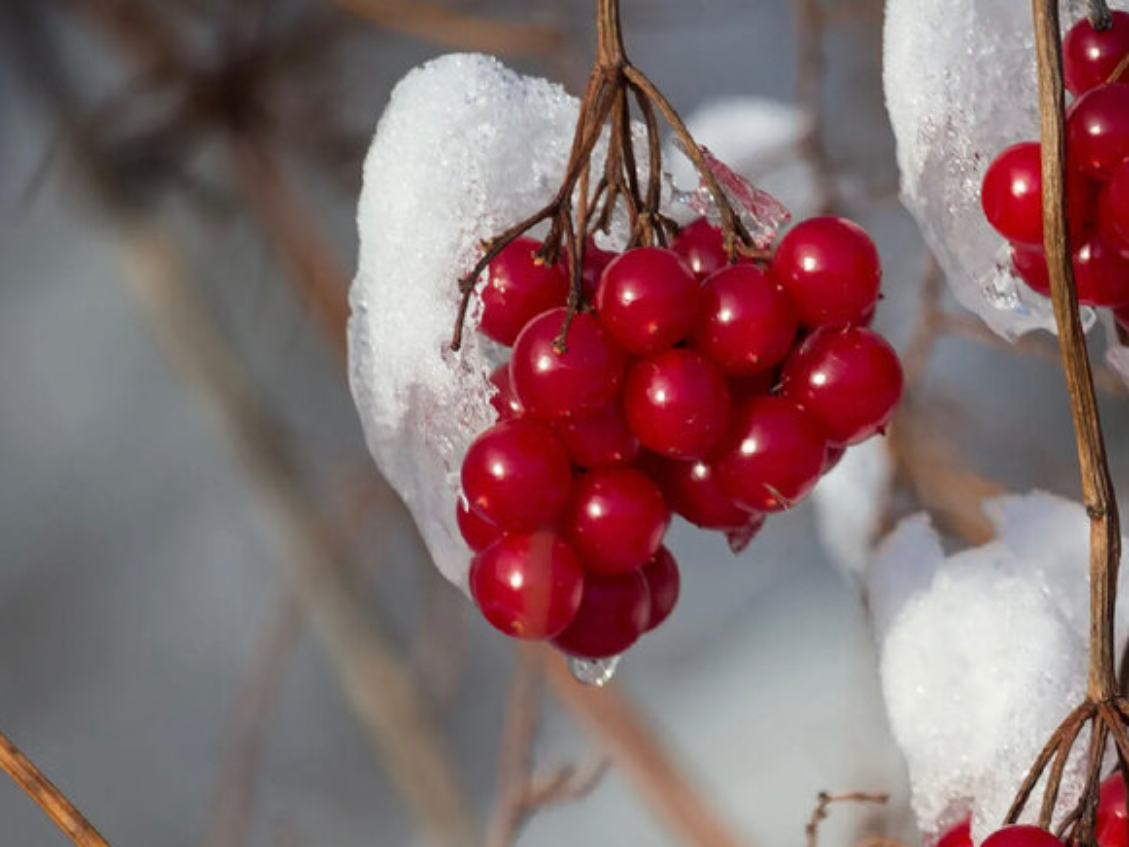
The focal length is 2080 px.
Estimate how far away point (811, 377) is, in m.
0.175
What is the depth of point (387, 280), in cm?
18.5
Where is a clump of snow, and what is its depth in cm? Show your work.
Pixel: (422, 261)
Opposite edges: (436, 564), (473, 55)
Size in pixels = sqrt((473 - 436)**2 + (564 - 55)**2) = 510 px
Real size ~ 4.6 cm
Distance from the camera = focal length * real size / size in pixels = 2080 * 4.6 / 510 = 18.8 cm
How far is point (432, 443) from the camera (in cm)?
18.7
